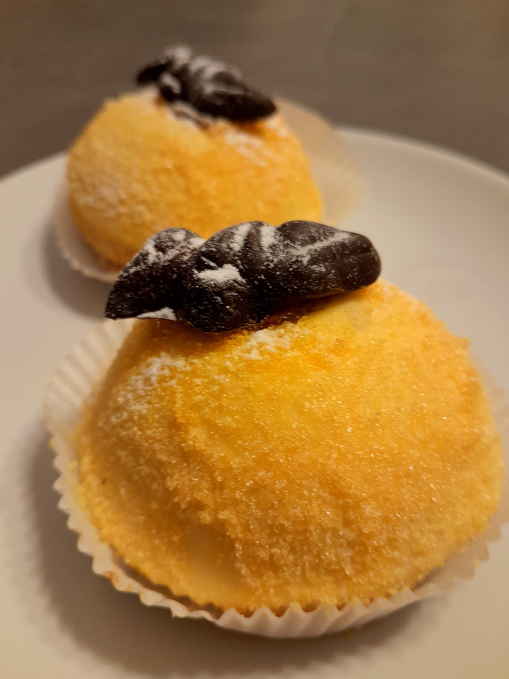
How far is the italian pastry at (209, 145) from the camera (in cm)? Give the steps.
Endpoints: (69, 204), (302, 148)
Real size ≈ 6.9 cm
Apparent size = sqrt((302 - 69)^2 + (204 - 148)^2) = 240 px
Focal length ≈ 510 px
Depth = focal length * real size / apparent size = 510 * 6.9 / 240 = 14.7 cm
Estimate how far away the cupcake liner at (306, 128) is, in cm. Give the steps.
Endpoints: (54, 229), (350, 151)
Real size ≈ 9.4 cm
Apparent size = sqrt((350 - 54)^2 + (229 - 151)^2) = 306 px
Depth = focal length * real size / apparent size = 510 * 9.4 / 306 = 15.7 cm
